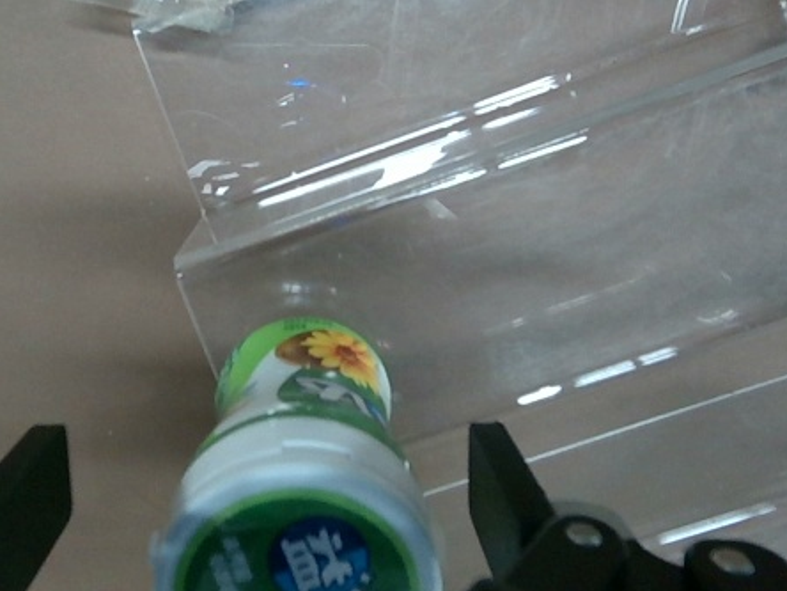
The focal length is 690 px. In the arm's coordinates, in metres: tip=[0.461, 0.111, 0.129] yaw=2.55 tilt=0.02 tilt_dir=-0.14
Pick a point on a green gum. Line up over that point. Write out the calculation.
Green gum: pixel (295, 533)
Going straight down, the gripper lands at: (275, 431)
Error right in the image ≈ 0.007 m
Error up in the image ≈ -0.003 m
Image right, in the arm's axes = (cos(yaw), sin(yaw)) = (cos(2.55), sin(2.55)) = (-0.830, 0.558)
Image up, in the arm's axes = (-sin(yaw), cos(yaw)) = (-0.558, -0.830)
Move = error right · image right + error up · image up = 0.007 · (-0.830, 0.558) + (-0.003) · (-0.558, -0.830) = (-0.004, 0.006) m
Target = tip + move = (0.461, 0.111) + (-0.004, 0.006) = (0.457, 0.117) m
Distance to move = √((-0.004)² + 0.006²) = 0.007 m
Lined up before moving (within 0.02 m)? 0.007 < 0.02, so yes
